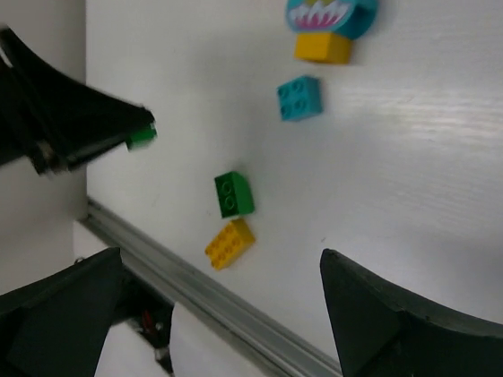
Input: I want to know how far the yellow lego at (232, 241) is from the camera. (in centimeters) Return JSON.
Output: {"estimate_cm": 38}
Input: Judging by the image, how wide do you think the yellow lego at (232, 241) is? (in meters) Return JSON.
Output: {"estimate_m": 0.03}
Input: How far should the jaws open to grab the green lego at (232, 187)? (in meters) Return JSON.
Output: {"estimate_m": 0.04}
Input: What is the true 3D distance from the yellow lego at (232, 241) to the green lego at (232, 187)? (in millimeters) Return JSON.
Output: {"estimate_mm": 59}
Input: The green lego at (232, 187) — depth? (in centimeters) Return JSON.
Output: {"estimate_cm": 38}
